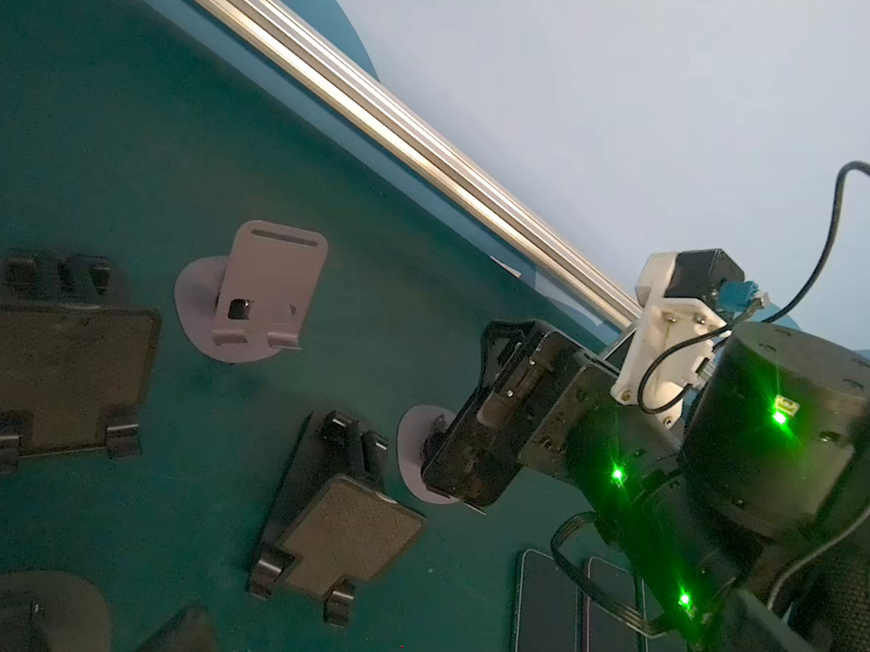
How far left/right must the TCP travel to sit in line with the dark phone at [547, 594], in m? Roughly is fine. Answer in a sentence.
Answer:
The lateral offset of the dark phone at [547, 594] from the gripper fingertips is 0.08 meters to the right.
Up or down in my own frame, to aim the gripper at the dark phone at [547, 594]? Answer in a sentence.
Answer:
To aim directly at the dark phone at [547, 594], the end effector must shift, in its own frame, down.
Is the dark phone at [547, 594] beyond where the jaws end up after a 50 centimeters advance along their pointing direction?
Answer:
nope
